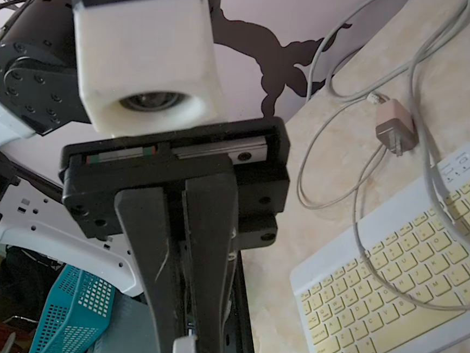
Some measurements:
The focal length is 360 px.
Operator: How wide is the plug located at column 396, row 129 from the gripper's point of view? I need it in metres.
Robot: About 0.059 metres across.
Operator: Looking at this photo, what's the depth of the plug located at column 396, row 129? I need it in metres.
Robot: Estimated at 0.403 metres.
